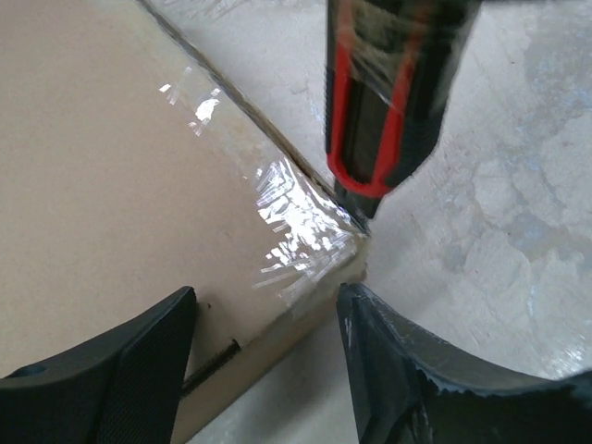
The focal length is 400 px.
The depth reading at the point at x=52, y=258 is 0.170 m.
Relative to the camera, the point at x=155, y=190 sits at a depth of 0.174 m.
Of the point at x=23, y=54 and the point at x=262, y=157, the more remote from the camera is the point at x=23, y=54.
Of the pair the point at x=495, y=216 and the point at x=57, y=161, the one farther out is the point at x=495, y=216.
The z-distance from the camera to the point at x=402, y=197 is 0.239 m.
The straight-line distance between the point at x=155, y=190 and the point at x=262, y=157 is 0.049 m.
